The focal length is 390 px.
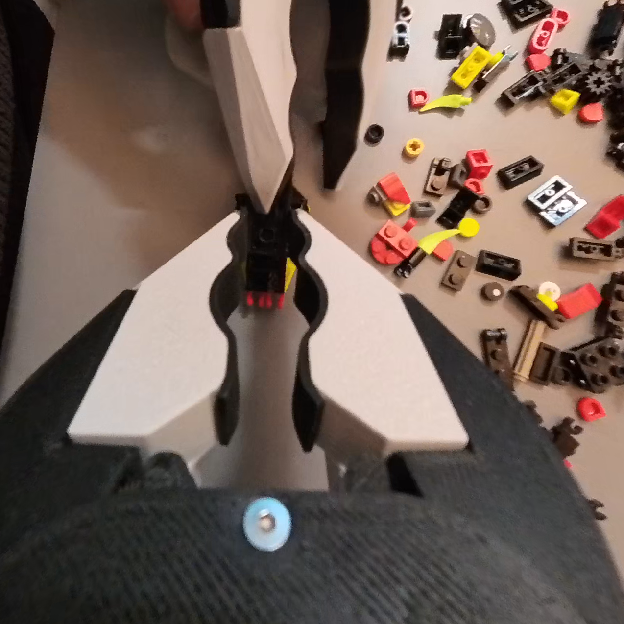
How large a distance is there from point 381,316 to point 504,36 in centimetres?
16.9

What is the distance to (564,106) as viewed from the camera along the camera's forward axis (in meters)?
0.17

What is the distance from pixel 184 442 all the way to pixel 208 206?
12.6 cm

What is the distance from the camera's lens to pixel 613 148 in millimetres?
174

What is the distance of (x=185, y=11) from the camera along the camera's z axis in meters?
0.11

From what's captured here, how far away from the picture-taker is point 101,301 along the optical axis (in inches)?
6.71

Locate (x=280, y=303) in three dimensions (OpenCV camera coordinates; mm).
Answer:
(-14, -5, 170)

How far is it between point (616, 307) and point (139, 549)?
18.8 centimetres

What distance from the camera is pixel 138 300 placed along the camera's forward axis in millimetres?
88

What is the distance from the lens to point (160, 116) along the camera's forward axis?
0.17 meters

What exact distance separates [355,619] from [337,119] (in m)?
0.14

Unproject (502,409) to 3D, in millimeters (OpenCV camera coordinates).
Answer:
(32, 16, 76)

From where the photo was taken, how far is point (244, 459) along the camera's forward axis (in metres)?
0.17

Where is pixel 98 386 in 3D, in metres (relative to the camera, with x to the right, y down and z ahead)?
(-0.039, 0.013, 0.071)

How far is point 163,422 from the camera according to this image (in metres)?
0.07

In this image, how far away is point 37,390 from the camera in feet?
0.23

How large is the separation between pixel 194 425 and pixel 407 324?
4.8 cm

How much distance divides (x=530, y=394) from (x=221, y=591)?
16.2 cm
